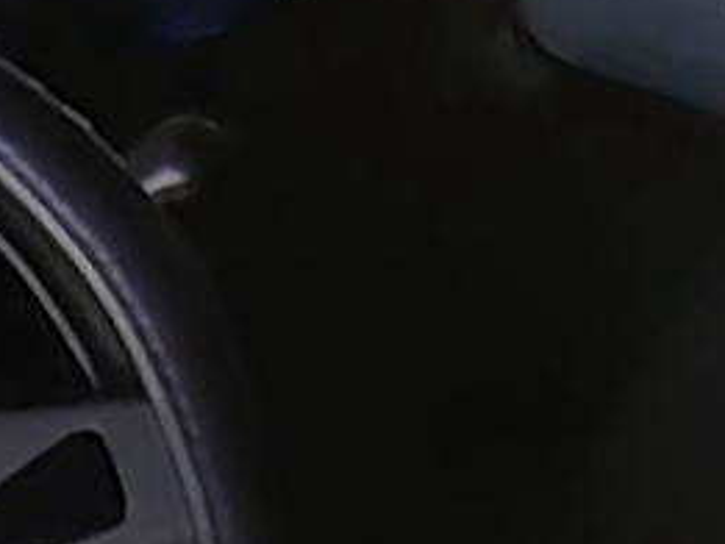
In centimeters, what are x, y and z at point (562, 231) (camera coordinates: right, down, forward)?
(15.9, -3.2, 136.7)

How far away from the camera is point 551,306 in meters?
1.292

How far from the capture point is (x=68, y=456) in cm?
44.9

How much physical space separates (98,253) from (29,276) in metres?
0.027

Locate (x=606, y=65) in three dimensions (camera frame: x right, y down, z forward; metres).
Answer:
(0.229, -0.194, 1.598)

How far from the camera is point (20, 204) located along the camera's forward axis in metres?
0.464

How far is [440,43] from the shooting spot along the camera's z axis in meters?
1.295

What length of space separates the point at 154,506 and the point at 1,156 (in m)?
0.101

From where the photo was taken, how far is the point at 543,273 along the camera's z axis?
4.280 feet

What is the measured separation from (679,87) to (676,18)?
64mm

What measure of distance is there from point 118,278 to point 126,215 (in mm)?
23

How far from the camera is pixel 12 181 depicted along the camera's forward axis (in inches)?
18.28

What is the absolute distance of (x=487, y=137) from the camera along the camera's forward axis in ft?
4.371

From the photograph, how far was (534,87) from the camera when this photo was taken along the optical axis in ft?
5.414

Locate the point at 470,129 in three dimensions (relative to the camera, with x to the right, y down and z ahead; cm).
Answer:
(8.3, -11.0, 132.1)

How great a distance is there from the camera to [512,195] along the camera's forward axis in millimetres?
1316
